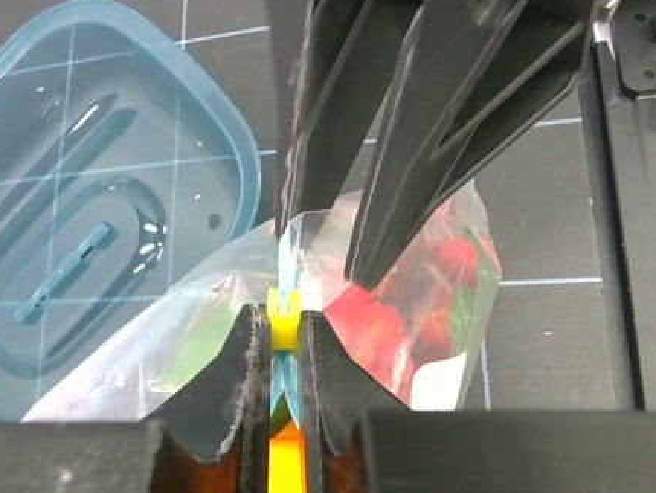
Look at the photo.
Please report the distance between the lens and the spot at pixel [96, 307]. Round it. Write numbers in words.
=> Eighteen inches
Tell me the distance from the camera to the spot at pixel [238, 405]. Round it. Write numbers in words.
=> Three inches
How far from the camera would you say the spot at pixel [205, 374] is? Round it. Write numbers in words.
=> Four inches
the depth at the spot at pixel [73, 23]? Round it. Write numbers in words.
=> Sixteen inches
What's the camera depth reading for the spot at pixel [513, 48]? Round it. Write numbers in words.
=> Five inches
